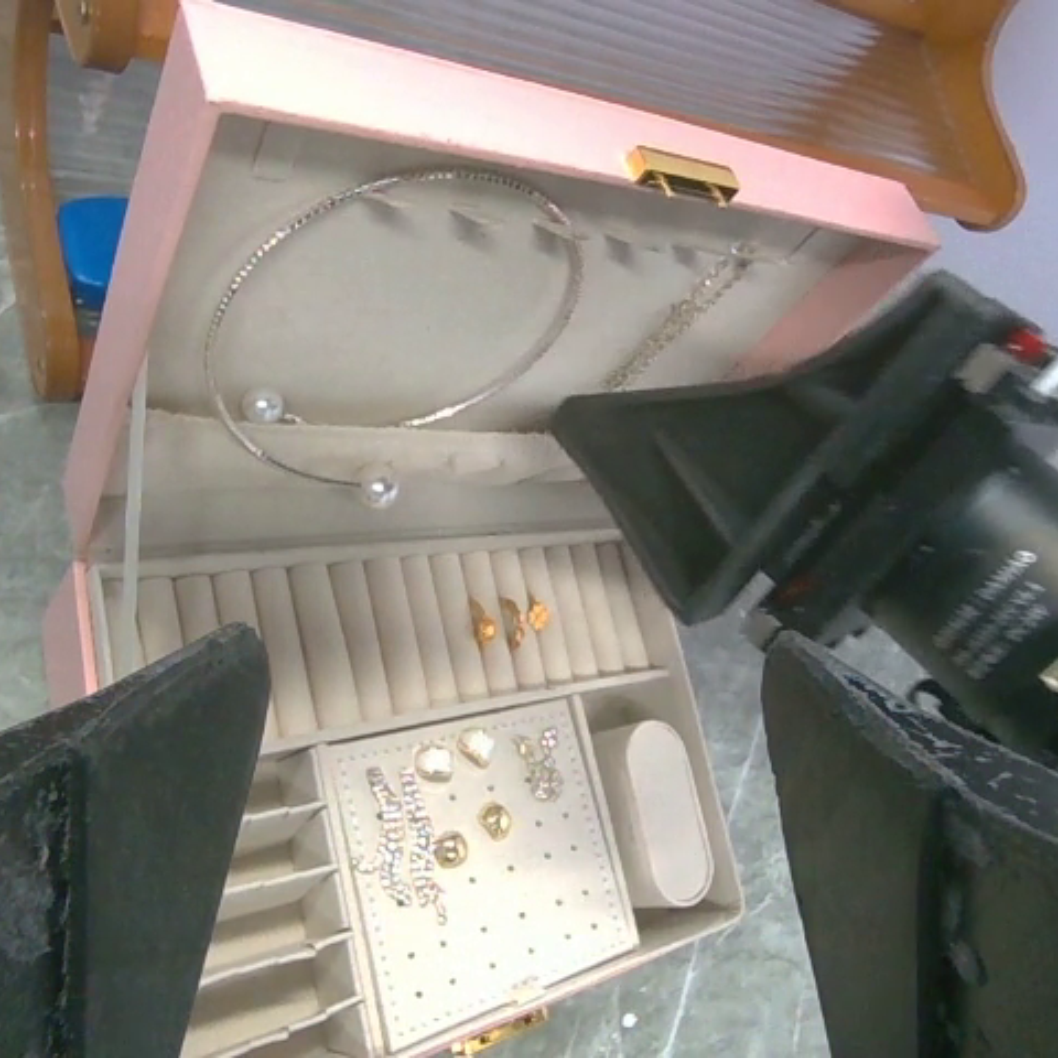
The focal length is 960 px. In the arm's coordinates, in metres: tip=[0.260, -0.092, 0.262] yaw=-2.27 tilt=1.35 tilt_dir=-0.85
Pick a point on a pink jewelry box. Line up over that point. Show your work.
Pink jewelry box: pixel (406, 292)
Going straight down, the gripper lands at: (133, 813)
Gap right in the image ≈ 0.010 m
Gap up in the image ≈ 0.121 m
Image right, in the arm's axes = (cos(yaw), sin(yaw)) = (cos(-2.27), sin(-2.27)) = (-0.644, -0.765)
Image up, in the arm's axes = (-sin(yaw), cos(yaw)) = (0.765, -0.644)
Move = gap right × image right + gap up × image up = 0.010 × (-0.644, -0.765) + 0.121 × (0.765, -0.644) = (0.086, -0.086) m
Goal = tip + move = (0.260, -0.092) + (0.086, -0.086) = (0.346, -0.178) m
Distance to move = √(0.086² + (-0.086)²) = 0.122 m
Already lined up (within 0.02 m)? 0.122 ≥ 0.02, so no
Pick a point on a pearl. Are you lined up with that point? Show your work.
Pearl: pixel (263, 406)
Going straight down, the gripper lands at: (133, 813)
Gap right in the image ≈ -0.012 m, after correcting for the viewing angle (in raw pixels, the point is right of the landing spot)
Gap up in the image ≈ 0.098 m
Image right, in the arm's axes = (cos(yaw), sin(yaw)) = (cos(-2.27), sin(-2.27)) = (-0.644, -0.765)
Image up, in the arm's axes = (-sin(yaw), cos(yaw)) = (0.765, -0.644)
Move = gap right × image right + gap up × image up = -0.012 × (-0.644, -0.765) + 0.098 × (0.765, -0.644) = (0.083, -0.054) m
Goal = tip + move = (0.260, -0.092) + (0.083, -0.054) = (0.343, -0.146) m
Distance to move = √(0.083² + (-0.054)²) = 0.099 m
Lined up (within 0.02 m)? 0.099 ≥ 0.02, so no
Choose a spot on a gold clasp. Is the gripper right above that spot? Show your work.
Gold clasp: pixel (693, 177)
Going straight down, the gripper lands at: (133, 813)
Gap right in the image ≈ 0.049 m
Gap up in the image ≈ 0.126 m
Image right, in the arm's axes = (cos(yaw), sin(yaw)) = (cos(-2.27), sin(-2.27)) = (-0.644, -0.765)
Image up, in the arm's axes = (-sin(yaw), cos(yaw)) = (0.765, -0.644)
Move = gap right × image right + gap up × image up = 0.049 × (-0.644, -0.765) + 0.126 × (0.765, -0.644) = (0.065, -0.119) m
Goal = tip + move = (0.260, -0.092) + (0.065, -0.119) = (0.325, -0.211) m
Distance to move = √(0.065² + (-0.119)²) = 0.136 m
Lined up (within 0.02 m)? 0.136 ≥ 0.02, so no
